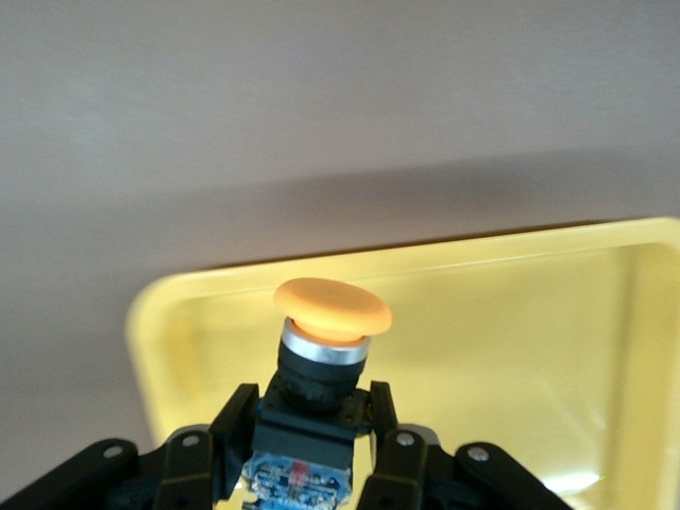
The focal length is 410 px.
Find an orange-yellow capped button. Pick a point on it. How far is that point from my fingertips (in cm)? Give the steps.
Where the fingertips would meet: at (315, 406), depth ≈ 16.4 cm
Orange-yellow capped button: at (330, 309), depth ≈ 12.8 cm
Ahead = object depth − fingertip depth = 12.8 − 16.4 = -3.6 cm
Right of the fingertips ≈ 0.7 cm
Down from the fingertips ≈ -4.3 cm
Distance = √(ahead² + right² + down²) = √((-3.6)² + 0.7² + (-4.3)²) = 5.7 cm
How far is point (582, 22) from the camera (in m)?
0.223
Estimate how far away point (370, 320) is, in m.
0.130
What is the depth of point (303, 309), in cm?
12.8
